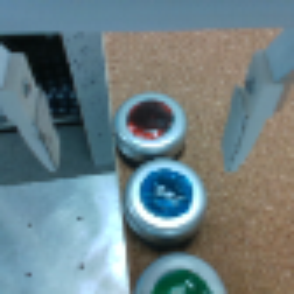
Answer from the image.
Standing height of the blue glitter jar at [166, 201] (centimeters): 4.3
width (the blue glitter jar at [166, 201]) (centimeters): 6.4
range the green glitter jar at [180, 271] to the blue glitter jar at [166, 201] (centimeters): 5.3
